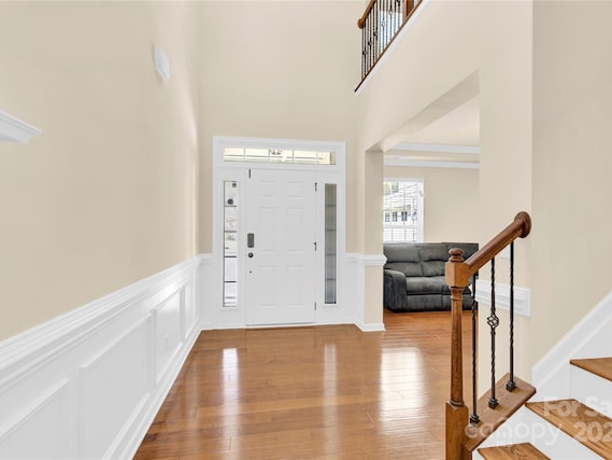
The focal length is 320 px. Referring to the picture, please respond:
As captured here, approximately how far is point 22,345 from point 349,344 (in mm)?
3145

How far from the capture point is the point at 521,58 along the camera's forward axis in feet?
5.38

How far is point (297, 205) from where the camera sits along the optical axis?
4362 millimetres

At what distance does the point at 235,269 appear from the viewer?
14.1ft

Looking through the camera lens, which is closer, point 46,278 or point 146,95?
point 46,278

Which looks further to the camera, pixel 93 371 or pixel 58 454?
pixel 93 371

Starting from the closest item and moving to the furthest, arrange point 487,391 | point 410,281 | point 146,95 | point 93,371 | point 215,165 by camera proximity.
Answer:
1. point 93,371
2. point 487,391
3. point 146,95
4. point 215,165
5. point 410,281

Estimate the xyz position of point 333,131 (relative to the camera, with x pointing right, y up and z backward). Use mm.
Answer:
(385, 1339, -4420)

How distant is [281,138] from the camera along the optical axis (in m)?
4.31

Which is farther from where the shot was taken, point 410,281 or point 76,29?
point 410,281

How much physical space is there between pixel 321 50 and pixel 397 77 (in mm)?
1753

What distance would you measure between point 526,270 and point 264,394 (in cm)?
203

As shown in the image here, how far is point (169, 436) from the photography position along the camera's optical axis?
202cm

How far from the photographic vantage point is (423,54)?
2647 millimetres

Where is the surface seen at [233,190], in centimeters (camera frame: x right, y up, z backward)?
(-95, 52, -428)

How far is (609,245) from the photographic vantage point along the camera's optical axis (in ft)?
5.31

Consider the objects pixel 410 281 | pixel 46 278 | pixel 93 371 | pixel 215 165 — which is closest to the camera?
pixel 46 278

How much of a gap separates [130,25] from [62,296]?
155cm

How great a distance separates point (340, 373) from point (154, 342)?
1.60 m

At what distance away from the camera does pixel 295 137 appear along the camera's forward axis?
171 inches

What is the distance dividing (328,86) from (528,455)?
4.28 m

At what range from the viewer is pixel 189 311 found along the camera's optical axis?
3.54m

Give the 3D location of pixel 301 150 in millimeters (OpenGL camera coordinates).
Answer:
(-56, 1075, -4373)
